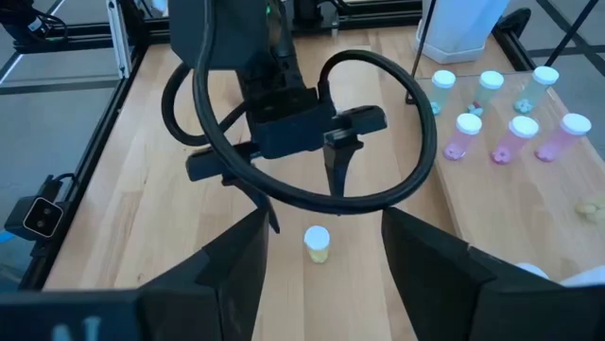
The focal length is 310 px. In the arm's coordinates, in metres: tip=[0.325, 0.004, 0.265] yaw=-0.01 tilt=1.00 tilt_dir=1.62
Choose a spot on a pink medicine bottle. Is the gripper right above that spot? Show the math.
Pink medicine bottle: at (574, 127)
Spot straight below the gripper: (334, 334)
Error right in the image: about 0.272 m
Error up in the image: about 0.179 m
Image right, in the arm's axes = (cos(yaw), sin(yaw)) = (cos(-0.01), sin(-0.01)) = (1.000, -0.010)
Image up, in the arm's axes = (-sin(yaw), cos(yaw)) = (0.010, 1.000)
Move = error right * image right + error up * image up = 0.272 * (1.000, -0.010) + 0.179 * (0.010, 1.000) = (0.274, 0.176) m
New position = tip + move = (0.325, 0.004) + (0.274, 0.176) = (0.599, 0.180) m
Length of the move = sqrt(0.274^2 + 0.176^2) = 0.326 m
Lined up (within 0.02 m)? 0.326 >= 0.02, so no
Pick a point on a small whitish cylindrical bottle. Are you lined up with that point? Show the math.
Small whitish cylindrical bottle: at (544, 76)
Spot straight below the gripper: (334, 334)
Error right in the image: about 0.279 m
Error up in the image: about 0.264 m
Image right, in the arm's axes = (cos(yaw), sin(yaw)) = (cos(-0.01), sin(-0.01)) = (1.000, -0.010)
Image up, in the arm's axes = (-sin(yaw), cos(yaw)) = (0.010, 1.000)
Move = error right * image right + error up * image up = 0.279 * (1.000, -0.010) + 0.264 * (0.010, 1.000) = (0.282, 0.261) m
New position = tip + move = (0.325, 0.004) + (0.282, 0.261) = (0.607, 0.265) m
Length of the move = sqrt(0.282^2 + 0.261^2) = 0.384 m
Lined up (within 0.02 m)? 0.384 >= 0.02, so no
